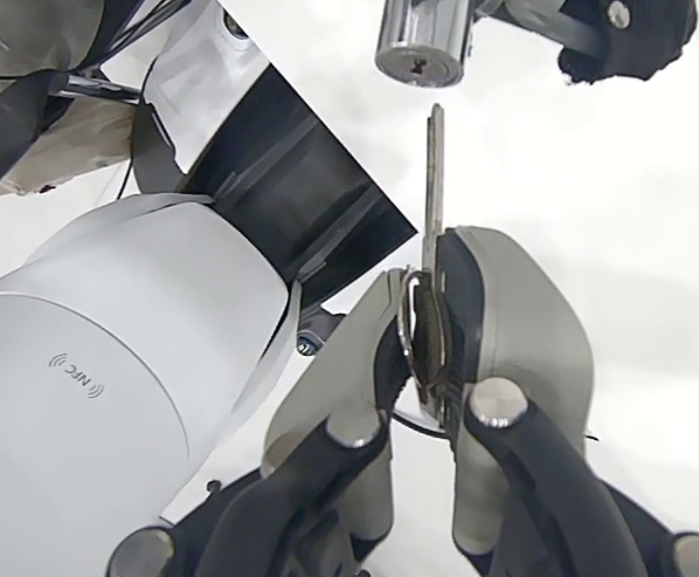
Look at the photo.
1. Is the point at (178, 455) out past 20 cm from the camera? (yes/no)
Yes
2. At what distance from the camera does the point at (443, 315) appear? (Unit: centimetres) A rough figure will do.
10 cm
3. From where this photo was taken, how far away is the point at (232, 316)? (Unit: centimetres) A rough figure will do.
51 cm
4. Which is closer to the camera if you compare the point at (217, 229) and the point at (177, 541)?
The point at (177, 541)
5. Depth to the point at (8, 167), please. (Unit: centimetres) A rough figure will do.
67 cm
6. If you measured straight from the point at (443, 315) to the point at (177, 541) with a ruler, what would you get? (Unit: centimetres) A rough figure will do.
5 cm
